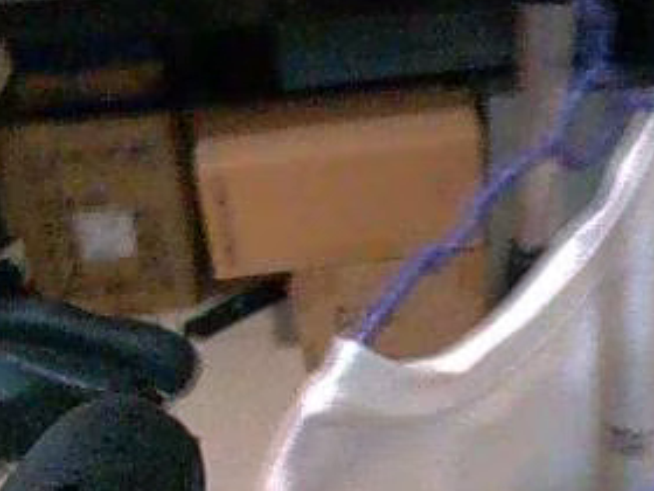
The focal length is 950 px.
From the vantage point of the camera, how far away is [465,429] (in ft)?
1.17

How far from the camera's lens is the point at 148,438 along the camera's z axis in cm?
9.2

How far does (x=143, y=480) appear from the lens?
86mm

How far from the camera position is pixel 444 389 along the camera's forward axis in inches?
13.60

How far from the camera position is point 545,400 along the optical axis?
0.39 metres

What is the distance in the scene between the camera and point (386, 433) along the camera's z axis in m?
0.33

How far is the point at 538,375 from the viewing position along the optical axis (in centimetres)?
37.9
